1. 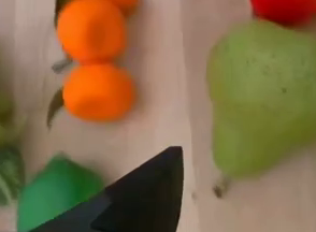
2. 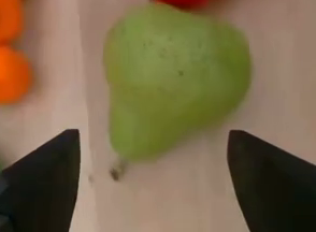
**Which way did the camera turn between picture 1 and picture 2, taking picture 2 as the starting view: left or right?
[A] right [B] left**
B

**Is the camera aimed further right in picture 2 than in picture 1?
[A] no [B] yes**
B

